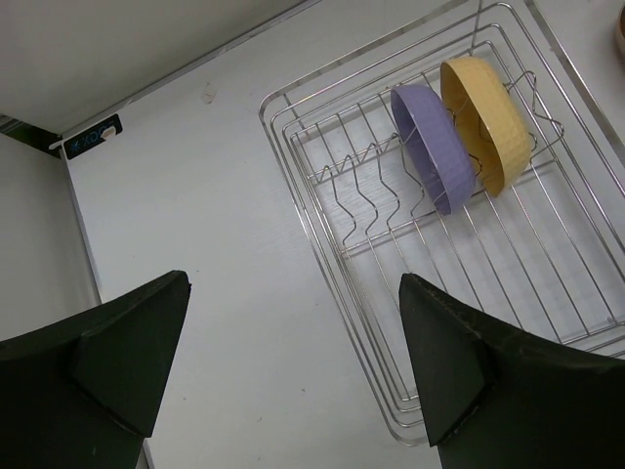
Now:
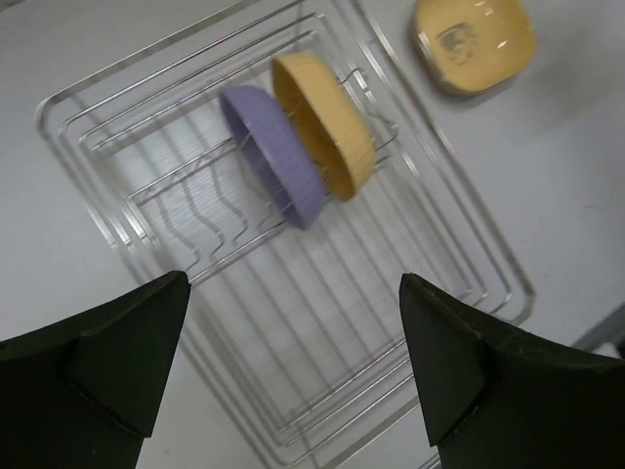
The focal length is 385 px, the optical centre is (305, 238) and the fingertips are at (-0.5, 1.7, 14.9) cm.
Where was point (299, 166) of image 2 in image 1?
[451, 152]
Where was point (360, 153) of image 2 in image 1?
[513, 145]
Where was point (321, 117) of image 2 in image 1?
[478, 109]
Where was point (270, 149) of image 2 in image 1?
[427, 136]
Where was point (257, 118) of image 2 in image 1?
[419, 109]
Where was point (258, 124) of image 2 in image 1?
[419, 115]
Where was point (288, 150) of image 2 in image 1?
[443, 138]
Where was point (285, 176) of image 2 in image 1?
[438, 160]
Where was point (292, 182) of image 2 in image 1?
[443, 166]
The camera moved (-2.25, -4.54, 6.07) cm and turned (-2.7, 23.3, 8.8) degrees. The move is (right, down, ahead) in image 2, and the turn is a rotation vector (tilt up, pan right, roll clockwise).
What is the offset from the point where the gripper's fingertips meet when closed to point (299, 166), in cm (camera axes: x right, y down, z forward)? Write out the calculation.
Match in image 1: (451, 152)
Lens distortion: small
With the camera's turn undone = (451, 152) rotated by (2.7, -23.3, -8.8) degrees = (274, 130)
Shift in y = 130 - 166 = -36 px
Pixels from centre = 130 - 238 = -108 px
Depth = (focal length * move down - pixels from centre * move ahead) / shift = (385 * (-4.54) - (-108) * 6.07) / (-36) = (-1747.9 - (-655.56)) / (-36) = -1092.34 / (-36) = 30.3 cm
Right of the camera = (x - centre x) * depth / focal length = (299 - 305) * 30.3 / 385 = -0.5 cm
Down from the camera = (y - centre y) * depth / focal length = (166 - 238) * 30.3 / 385 = -5.7 cm
From the fingertips = (right, down, depth) - fingertips = (-0.5, -5.7, 30.3) - (-0.5, 1.7, 14.9) = (0.0, -7.4, 15.4) cm
Would the fingertips close on that exact spot? no
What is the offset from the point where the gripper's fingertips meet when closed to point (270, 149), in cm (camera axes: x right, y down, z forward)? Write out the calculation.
Match in image 1: (427, 136)
Lens distortion: small
With the camera's turn undone = (427, 136) rotated by (2.7, -23.3, -8.8) degrees = (250, 115)
Shift in y = 115 - 149 = -34 px
Pixels from centre = 115 - 238 = -123 px
Depth = (focal length * move down - pixels from centre * move ahead) / shift = (385 * (-4.54) - (-123) * 6.07) / (-34) = (-1747.9 - (-746.61)) / (-34) = -1001.29 / (-34) = 29.4 cm
Right of the camera = (x - centre x) * depth / focal length = (270 - 305) * 29.4 / 385 = -2.7 cm
Down from the camera = (y - centre y) * depth / focal length = (149 - 238) * 29.4 / 385 = -6.8 cm
From the fingertips = (right, down, depth) - fingertips = (-2.7, -6.8, 29.4) - (-0.5, 1.7, 14.9) = (-2.2, -8.5, 14.5) cm
Would the fingertips close on that exact spot? no
